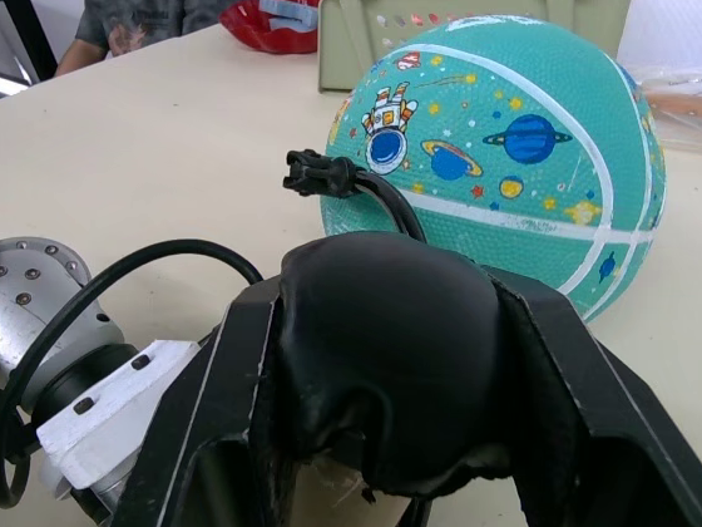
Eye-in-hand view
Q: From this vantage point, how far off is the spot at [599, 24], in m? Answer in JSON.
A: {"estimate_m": 0.430}
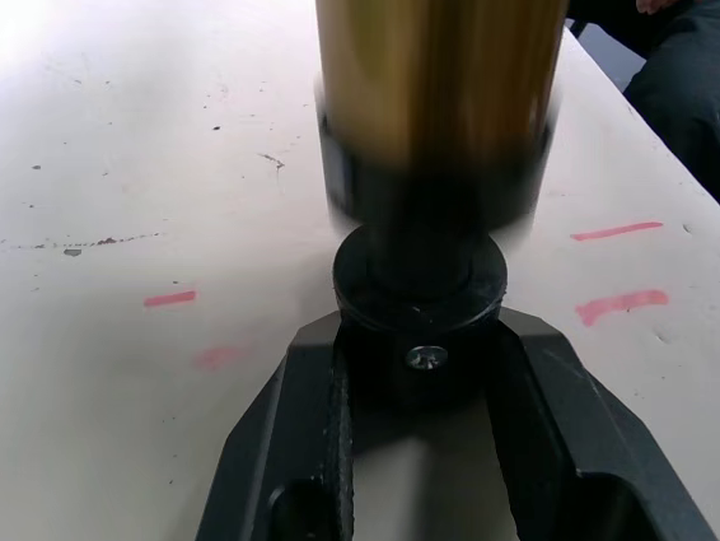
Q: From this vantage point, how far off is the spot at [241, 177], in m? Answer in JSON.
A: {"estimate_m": 0.138}
